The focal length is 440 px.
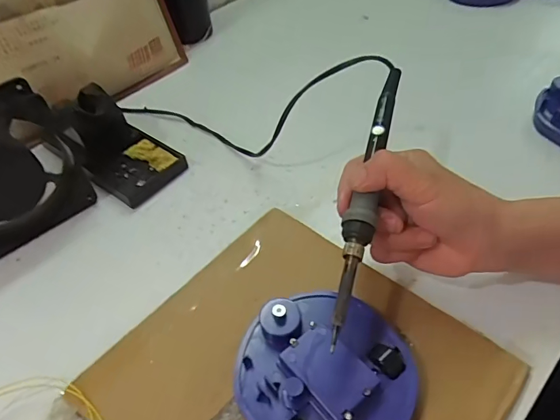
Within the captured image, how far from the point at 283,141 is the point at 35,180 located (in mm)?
224

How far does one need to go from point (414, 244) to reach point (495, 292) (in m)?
0.095

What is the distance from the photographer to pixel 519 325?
0.314 metres

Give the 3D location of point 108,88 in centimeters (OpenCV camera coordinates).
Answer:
(-20.3, -14.4, 52.0)

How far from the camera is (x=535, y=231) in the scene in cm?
28.1

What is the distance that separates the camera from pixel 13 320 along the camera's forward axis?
346 millimetres

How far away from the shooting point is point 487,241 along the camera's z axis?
11.06 inches

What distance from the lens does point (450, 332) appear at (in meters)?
0.308

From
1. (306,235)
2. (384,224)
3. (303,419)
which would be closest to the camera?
(303,419)

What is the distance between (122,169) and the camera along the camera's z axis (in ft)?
1.429

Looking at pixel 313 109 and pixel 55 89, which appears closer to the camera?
pixel 313 109

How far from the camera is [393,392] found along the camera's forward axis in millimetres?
266

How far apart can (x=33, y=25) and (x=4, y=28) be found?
0.085ft

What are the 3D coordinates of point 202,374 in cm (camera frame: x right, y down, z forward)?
(-5.3, 11.3, 30.2)

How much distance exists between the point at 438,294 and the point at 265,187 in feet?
0.584

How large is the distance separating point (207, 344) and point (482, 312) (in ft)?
0.662

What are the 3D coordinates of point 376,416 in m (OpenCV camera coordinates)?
(0.057, 0.122, 0.258)

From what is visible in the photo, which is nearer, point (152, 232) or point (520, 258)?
point (520, 258)

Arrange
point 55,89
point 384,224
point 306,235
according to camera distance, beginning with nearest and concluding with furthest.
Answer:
point 384,224 → point 306,235 → point 55,89

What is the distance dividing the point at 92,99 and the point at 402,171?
0.305 m

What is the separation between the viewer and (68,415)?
28.9 cm

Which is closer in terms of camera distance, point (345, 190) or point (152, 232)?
point (345, 190)

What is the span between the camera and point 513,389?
0.922ft
